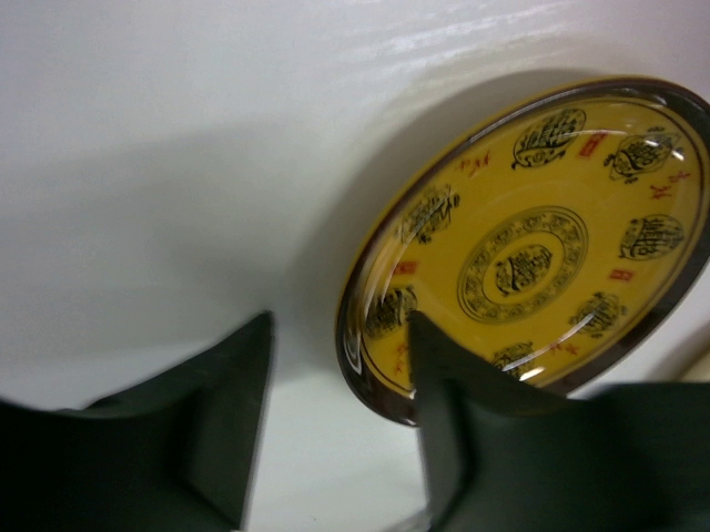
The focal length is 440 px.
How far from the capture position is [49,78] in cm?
9.2

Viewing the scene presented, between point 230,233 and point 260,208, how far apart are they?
1.2 centimetres

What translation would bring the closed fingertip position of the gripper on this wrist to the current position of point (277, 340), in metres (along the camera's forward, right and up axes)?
(0.006, -0.022, -0.008)

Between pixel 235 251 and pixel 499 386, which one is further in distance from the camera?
pixel 235 251

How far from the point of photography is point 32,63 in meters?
0.090

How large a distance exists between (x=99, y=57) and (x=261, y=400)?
0.094m

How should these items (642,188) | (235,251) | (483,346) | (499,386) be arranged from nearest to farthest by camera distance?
1. (499,386)
2. (235,251)
3. (642,188)
4. (483,346)

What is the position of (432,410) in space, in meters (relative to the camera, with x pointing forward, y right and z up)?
(0.097, 0.016, -0.032)

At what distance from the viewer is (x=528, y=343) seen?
0.196m

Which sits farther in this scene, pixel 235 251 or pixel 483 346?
pixel 483 346

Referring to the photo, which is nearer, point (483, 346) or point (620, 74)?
point (620, 74)

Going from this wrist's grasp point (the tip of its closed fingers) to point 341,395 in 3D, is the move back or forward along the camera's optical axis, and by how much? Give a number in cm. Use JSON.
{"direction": "forward", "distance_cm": 3.4}

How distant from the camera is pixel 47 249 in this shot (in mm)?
114

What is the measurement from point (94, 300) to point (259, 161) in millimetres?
65

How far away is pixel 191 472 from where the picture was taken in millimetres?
70

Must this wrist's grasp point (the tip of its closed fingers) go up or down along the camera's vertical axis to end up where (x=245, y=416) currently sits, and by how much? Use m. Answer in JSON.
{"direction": "down", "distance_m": 0.018}

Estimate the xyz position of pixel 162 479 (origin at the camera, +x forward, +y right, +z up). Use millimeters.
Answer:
(61, -28, -30)

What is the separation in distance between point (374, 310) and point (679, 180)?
119 mm

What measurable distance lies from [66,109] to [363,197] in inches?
2.99

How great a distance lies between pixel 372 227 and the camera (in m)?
0.135

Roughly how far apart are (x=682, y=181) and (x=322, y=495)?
0.719 feet

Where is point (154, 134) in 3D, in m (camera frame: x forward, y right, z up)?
(0.104, -0.049, 0.032)

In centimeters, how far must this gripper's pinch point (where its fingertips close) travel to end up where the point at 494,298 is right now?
6.3

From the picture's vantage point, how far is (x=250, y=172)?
0.116m

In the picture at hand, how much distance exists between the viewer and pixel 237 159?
113 mm

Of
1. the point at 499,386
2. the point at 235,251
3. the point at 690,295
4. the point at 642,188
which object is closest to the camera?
the point at 499,386

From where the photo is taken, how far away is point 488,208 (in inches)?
5.59
